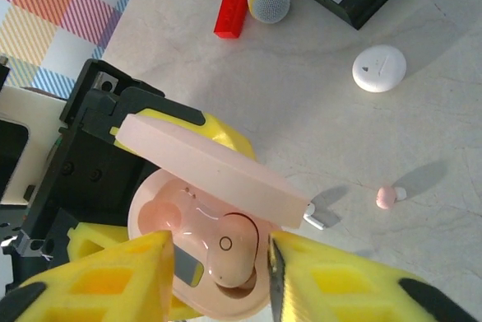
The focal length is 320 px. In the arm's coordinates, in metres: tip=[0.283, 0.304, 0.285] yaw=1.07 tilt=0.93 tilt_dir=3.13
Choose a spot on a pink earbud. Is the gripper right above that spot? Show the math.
Pink earbud: pixel (232, 247)
Where the gripper would land: (230, 246)
Gap right in the picture ≈ 0.001 m
Gap up in the picture ≈ 0.000 m
Picture right, in the arm's axes = (cos(yaw), sin(yaw)) = (cos(1.07), sin(1.07)) = (0.480, 0.877)
Picture up, in the arm's axes = (-sin(yaw), cos(yaw)) = (-0.877, 0.480)
Move = gap right × picture right + gap up × picture up = 0.001 × (0.480, 0.877) + 0.000 × (-0.877, 0.480) = (0.000, 0.001) m
Target = tip + move = (0.283, 0.304) + (0.000, 0.001) = (0.283, 0.305) m
Length of the move = √(0.000² + 0.001²) = 0.001 m
Lined up (within 0.02 m)? 0.001 < 0.02, so yes
